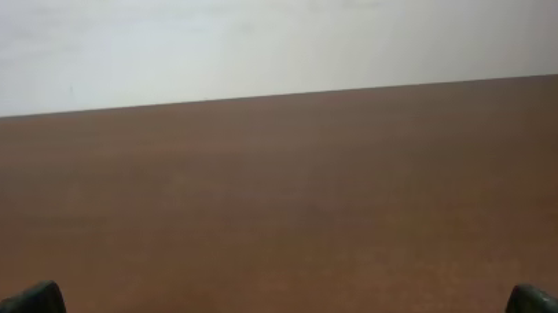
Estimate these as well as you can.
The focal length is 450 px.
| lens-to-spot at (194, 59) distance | 61.4 centimetres |
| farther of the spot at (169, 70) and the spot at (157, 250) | the spot at (169, 70) |
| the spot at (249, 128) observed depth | 55.7 centimetres |
